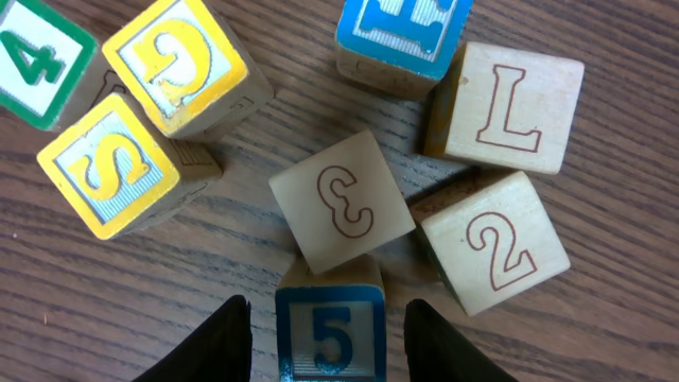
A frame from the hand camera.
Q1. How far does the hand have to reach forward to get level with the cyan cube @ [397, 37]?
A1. approximately 2 cm

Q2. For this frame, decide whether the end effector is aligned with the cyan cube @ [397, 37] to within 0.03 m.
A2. no

